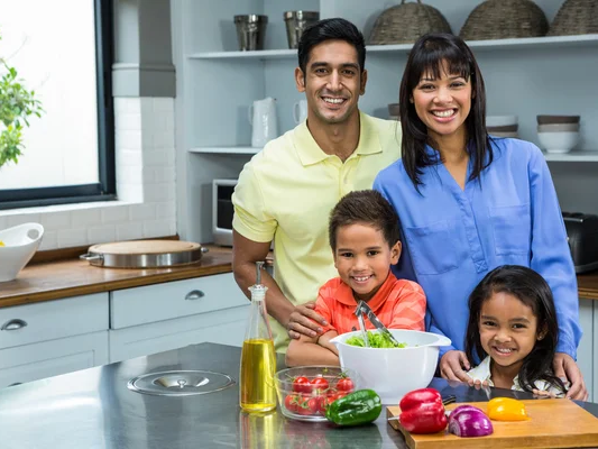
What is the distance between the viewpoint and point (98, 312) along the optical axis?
382 centimetres

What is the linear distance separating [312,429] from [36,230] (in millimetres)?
2444

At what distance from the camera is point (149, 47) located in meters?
4.70

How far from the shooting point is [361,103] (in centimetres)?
425

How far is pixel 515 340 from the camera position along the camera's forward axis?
228 centimetres

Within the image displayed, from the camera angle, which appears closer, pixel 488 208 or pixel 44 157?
pixel 488 208

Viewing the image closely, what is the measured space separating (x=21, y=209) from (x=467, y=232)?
256 cm

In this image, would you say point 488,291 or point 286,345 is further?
point 286,345

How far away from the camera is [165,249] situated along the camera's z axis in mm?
4265

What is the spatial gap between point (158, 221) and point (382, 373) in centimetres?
306

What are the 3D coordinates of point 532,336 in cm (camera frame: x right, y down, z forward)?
(54, 26, 230)

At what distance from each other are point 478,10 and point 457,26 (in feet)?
1.31

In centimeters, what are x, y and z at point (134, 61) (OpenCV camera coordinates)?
(-77, -76, 468)

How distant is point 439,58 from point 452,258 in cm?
47

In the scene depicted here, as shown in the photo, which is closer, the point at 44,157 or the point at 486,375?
the point at 486,375

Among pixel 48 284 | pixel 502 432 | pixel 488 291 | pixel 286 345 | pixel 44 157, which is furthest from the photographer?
pixel 44 157

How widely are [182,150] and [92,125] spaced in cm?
44

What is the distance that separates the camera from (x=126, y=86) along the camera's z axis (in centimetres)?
470

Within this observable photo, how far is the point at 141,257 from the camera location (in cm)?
418

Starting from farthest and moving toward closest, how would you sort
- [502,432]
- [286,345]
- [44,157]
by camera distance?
1. [44,157]
2. [286,345]
3. [502,432]

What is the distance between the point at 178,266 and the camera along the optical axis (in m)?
4.23

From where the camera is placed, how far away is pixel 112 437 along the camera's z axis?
5.99ft

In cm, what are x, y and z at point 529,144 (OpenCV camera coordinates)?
(56, -20, 245)
